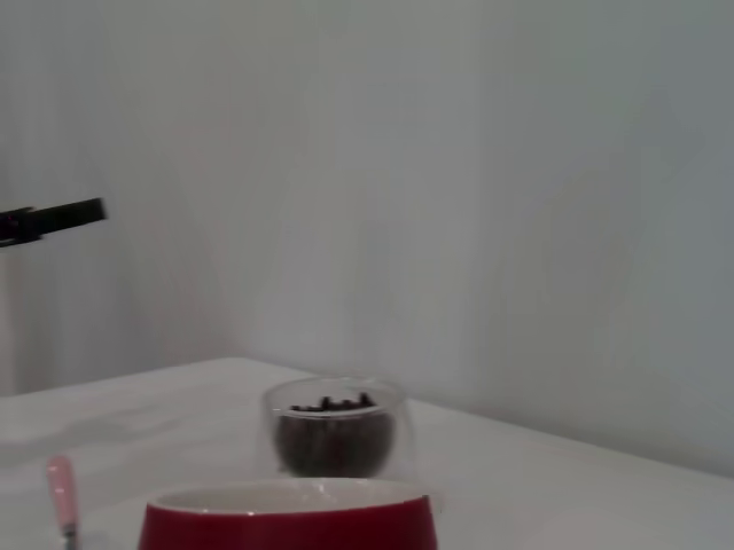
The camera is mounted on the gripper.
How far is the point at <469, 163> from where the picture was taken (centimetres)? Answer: 60.1
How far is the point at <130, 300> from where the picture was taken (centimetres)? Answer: 107.1
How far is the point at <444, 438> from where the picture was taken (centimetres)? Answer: 56.1
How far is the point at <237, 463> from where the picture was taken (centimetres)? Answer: 52.5
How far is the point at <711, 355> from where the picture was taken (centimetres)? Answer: 47.9
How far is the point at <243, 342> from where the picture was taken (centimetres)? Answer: 88.4
